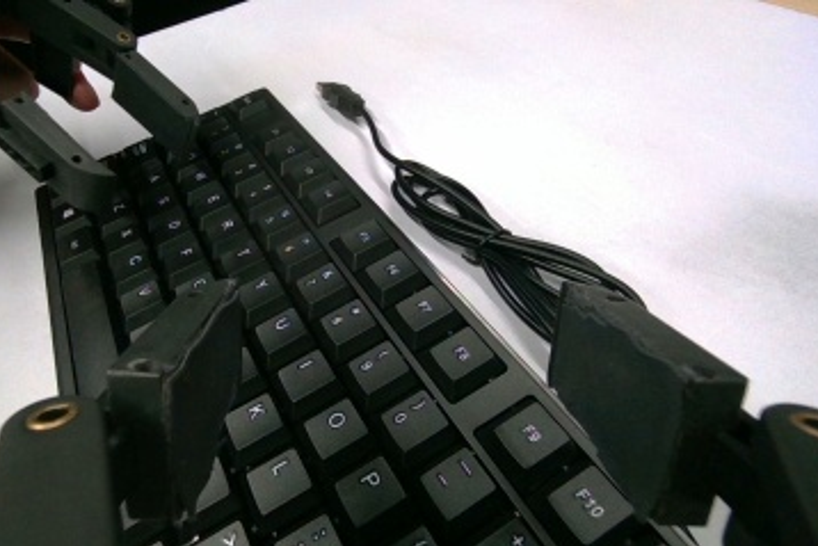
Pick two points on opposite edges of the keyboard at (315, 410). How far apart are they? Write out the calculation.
Real span ~ 9.6 cm
Edge pixels: (196, 519), (450, 288)
Span in pixels = sqrt((450 - 196)**2 + (519 - 288)**2) = 343 px
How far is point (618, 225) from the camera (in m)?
0.191
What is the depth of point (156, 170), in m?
0.230
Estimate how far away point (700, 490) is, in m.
0.064
